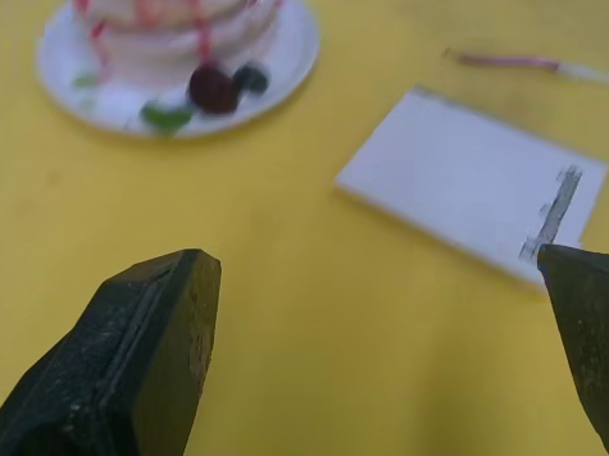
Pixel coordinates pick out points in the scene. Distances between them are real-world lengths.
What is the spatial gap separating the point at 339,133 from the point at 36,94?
13.8cm

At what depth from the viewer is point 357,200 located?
7.53 inches

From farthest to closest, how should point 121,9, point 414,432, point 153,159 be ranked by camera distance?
point 153,159 → point 121,9 → point 414,432

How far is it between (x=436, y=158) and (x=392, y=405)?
0.100 meters

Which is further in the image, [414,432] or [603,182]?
[603,182]

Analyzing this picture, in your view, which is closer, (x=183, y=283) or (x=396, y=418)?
(x=183, y=283)

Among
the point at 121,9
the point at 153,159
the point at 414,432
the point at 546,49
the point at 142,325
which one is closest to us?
the point at 142,325

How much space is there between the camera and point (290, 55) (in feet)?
0.749

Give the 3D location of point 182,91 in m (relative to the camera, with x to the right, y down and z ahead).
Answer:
(-0.046, -0.053, 0.194)

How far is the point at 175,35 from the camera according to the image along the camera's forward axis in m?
0.179

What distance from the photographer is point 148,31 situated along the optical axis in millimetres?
175

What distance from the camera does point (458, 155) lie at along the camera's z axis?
0.656 ft

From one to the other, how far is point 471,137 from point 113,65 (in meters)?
0.143

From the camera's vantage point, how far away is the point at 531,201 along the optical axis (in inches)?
7.26

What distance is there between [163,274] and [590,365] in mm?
71

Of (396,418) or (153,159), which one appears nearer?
(396,418)

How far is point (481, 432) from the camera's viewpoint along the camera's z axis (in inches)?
5.36

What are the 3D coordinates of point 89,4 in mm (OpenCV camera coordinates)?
(-71, -74, 168)

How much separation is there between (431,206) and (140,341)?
0.137m

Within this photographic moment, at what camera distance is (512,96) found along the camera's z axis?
0.232 m

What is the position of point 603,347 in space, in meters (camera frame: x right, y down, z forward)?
(0.047, 0.019, 0.076)

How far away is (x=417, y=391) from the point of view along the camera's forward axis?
146 mm
